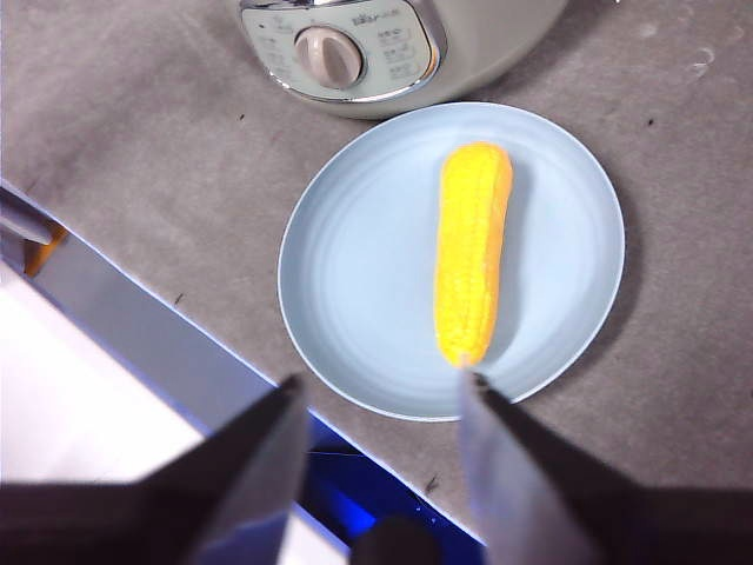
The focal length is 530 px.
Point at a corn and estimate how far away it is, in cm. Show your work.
Pixel: (477, 171)
Opposite edges: (464, 365), (479, 141)
Apparent span = √((479 − 464)² + (365 − 141)²) = 225 px
Physical span ≈ 12.9 cm
Distance = focal length × physical span ÷ apparent span = 530 × 12.9 ÷ 225 = 30.4 cm
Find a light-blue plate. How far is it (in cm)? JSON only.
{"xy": [359, 241], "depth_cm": 34.8}
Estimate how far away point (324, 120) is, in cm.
40.5
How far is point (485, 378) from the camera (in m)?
0.287
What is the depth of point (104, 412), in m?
0.371
